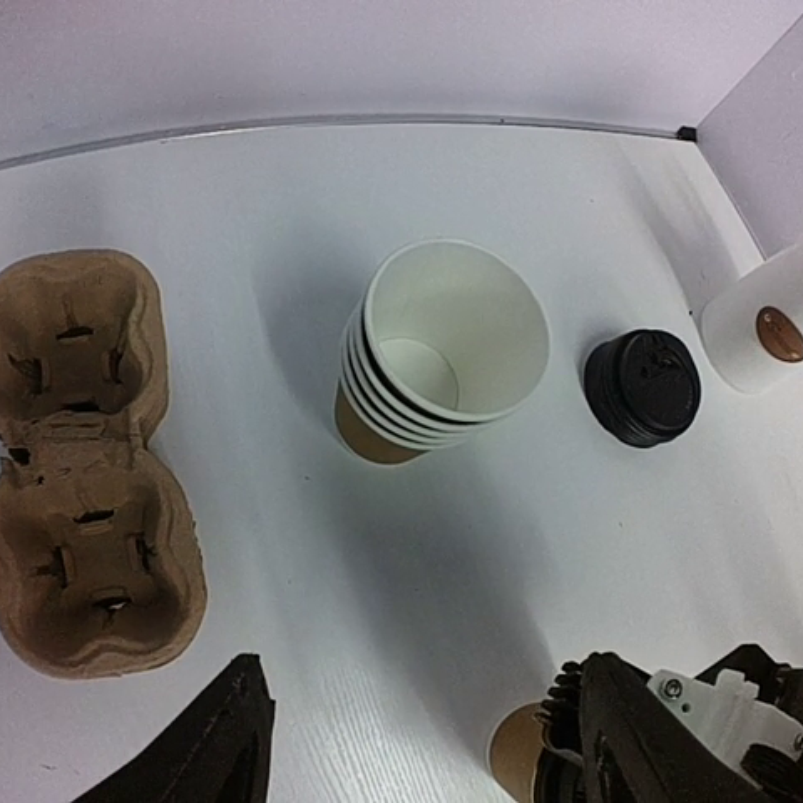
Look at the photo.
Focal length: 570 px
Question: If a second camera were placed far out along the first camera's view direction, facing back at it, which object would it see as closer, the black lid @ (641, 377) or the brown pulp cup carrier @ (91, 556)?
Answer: The black lid

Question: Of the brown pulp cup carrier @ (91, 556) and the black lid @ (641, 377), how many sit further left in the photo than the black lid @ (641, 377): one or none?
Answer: One

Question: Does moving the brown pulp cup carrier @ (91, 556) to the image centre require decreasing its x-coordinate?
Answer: No

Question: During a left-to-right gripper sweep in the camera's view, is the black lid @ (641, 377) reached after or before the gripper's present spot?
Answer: After

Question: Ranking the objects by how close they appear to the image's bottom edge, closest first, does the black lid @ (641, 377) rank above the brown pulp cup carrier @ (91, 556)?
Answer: No

